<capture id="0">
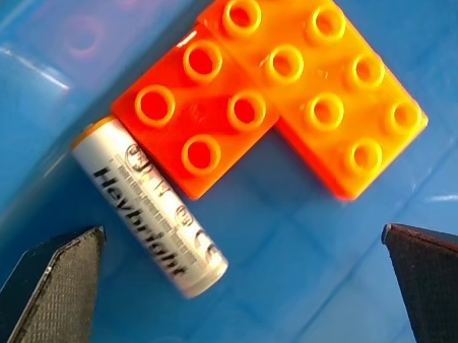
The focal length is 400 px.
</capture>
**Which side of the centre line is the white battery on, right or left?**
left

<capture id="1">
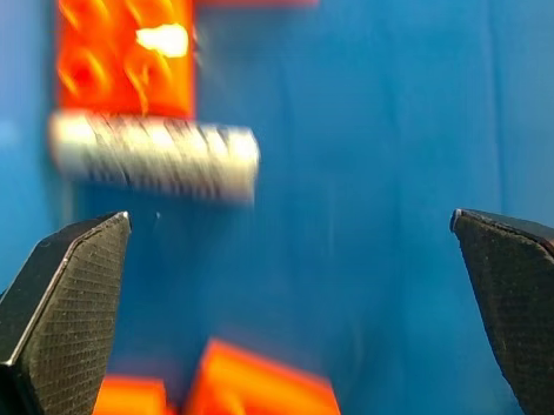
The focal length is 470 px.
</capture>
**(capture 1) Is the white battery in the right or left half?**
left

